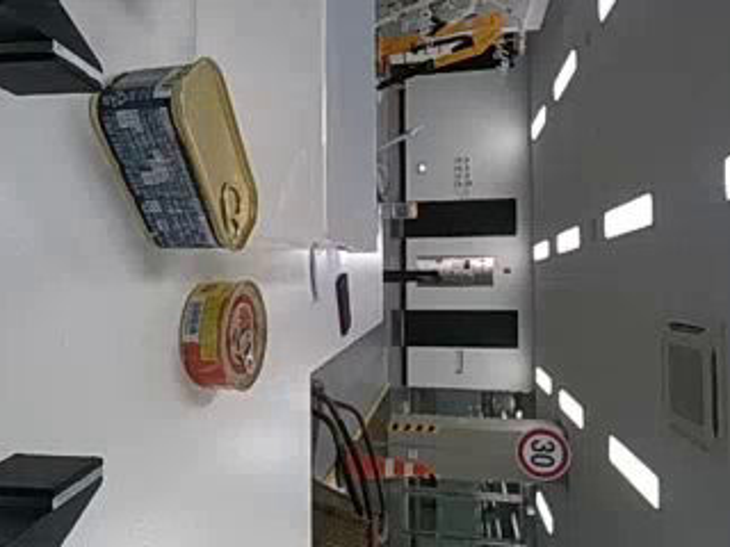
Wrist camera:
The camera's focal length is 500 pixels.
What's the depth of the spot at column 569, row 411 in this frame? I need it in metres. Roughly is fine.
7.2 m
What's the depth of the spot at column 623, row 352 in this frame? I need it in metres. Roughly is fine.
5.1 m
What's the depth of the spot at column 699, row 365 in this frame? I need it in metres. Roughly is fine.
3.6 m
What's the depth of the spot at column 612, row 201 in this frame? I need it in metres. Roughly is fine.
5.6 m
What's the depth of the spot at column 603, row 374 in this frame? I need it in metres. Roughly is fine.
5.8 m
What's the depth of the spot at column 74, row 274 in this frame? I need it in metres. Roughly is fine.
0.3 m
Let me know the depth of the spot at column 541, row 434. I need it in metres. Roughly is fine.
4.4 m
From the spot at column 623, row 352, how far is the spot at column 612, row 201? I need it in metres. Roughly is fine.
1.7 m
